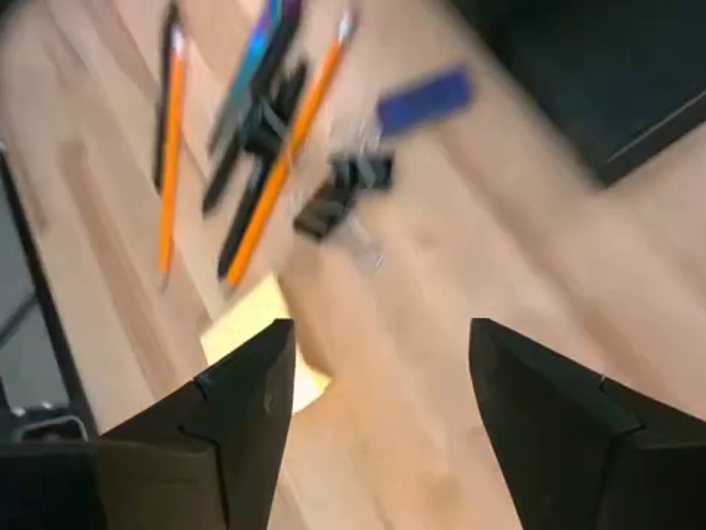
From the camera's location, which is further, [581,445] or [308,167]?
[308,167]

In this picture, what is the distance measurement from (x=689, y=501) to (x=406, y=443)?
0.198m

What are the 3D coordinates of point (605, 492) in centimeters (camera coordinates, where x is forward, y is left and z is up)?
(6.1, -3.2, -2.9)

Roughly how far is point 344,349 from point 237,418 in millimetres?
194

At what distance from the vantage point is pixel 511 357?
85 mm

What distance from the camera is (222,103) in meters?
0.314

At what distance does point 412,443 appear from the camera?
0.771ft

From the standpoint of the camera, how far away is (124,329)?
345 millimetres

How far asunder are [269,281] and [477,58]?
164 millimetres

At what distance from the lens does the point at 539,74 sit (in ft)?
0.712

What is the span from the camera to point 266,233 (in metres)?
0.289

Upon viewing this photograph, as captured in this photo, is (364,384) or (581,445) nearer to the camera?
(581,445)

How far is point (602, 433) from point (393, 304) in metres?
0.185

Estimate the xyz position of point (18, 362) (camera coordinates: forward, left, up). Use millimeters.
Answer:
(410, 291, -85)

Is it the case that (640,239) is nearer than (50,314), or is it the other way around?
(640,239)

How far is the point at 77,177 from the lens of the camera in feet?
1.277

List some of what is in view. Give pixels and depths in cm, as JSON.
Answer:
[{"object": "pens", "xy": [221, 175], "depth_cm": 30.8}, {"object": "black clip", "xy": [341, 193], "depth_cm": 26.3}]

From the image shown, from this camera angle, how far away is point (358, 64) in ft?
0.877
